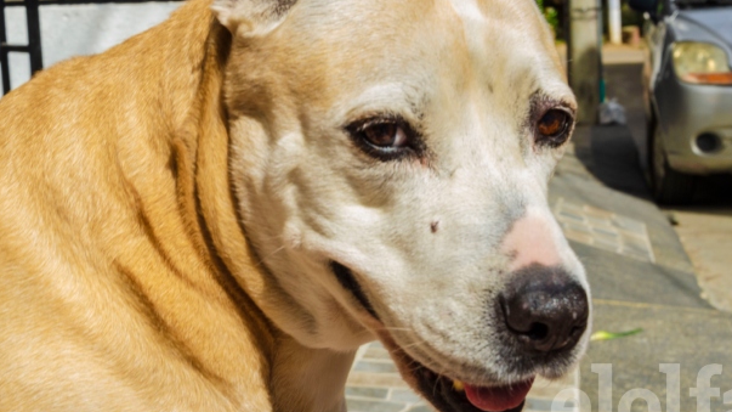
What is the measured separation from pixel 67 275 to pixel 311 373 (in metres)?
0.65

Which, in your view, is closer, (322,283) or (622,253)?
(322,283)

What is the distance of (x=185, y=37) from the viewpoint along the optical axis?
258cm

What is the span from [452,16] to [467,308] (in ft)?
2.12

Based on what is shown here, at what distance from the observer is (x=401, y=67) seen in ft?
7.57

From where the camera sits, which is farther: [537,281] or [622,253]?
[622,253]

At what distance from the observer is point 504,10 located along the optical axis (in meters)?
2.50

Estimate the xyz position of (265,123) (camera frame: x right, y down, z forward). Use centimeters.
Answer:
(-22, -18, 241)

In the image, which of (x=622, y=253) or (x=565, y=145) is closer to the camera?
(x=565, y=145)

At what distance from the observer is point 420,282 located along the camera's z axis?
2260mm

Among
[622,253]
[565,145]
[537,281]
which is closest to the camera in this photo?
[537,281]

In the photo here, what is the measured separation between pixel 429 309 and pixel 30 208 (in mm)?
898

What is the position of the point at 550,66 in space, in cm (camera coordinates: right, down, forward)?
(43, -32, 253)

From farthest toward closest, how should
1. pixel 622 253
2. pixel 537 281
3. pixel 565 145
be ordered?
pixel 622 253, pixel 565 145, pixel 537 281

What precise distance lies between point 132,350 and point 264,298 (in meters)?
0.33

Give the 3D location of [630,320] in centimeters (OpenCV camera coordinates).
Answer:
(134, 58, 551)

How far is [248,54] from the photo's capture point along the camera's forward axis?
2430 mm

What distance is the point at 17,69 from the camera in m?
6.62

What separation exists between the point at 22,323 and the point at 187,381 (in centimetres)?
37

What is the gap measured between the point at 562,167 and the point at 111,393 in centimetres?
720

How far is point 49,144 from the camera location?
96.9 inches

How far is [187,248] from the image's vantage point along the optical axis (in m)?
2.43

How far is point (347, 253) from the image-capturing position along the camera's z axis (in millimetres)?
2327
